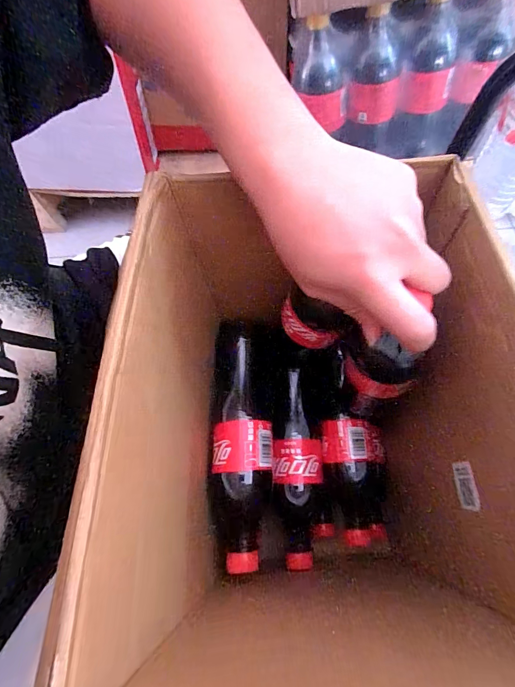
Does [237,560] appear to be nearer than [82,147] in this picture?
Yes

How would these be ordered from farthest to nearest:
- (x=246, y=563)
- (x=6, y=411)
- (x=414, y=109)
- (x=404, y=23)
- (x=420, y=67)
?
(x=414, y=109) > (x=420, y=67) > (x=404, y=23) > (x=246, y=563) > (x=6, y=411)

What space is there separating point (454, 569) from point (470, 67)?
61.0 centimetres

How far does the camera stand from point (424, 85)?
0.419 m

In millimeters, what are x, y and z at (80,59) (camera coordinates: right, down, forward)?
(-122, -198, 221)

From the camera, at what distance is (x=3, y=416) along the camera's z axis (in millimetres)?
245

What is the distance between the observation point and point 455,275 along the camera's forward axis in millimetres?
249

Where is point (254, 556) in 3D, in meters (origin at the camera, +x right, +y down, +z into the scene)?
(0.001, 0.186, 0.337)

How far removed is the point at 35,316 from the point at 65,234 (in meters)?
0.549

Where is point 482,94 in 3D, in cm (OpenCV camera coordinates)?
(24.0, -26.6, 30.9)

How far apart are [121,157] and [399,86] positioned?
1.450 feet

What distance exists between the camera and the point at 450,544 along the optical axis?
13.40 inches

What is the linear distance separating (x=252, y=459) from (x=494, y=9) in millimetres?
610

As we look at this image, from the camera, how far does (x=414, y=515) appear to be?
36.7cm

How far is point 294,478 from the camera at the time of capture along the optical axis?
398 millimetres

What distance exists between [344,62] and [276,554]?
2.073 feet

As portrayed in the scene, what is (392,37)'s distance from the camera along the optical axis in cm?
39.6

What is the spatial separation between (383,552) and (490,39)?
2.117 feet

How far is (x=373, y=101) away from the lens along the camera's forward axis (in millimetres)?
448

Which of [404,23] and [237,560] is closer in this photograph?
[237,560]

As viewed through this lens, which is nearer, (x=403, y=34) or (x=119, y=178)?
(x=403, y=34)

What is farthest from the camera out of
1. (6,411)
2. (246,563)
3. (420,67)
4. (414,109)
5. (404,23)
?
(414,109)

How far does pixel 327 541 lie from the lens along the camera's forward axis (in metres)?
0.384
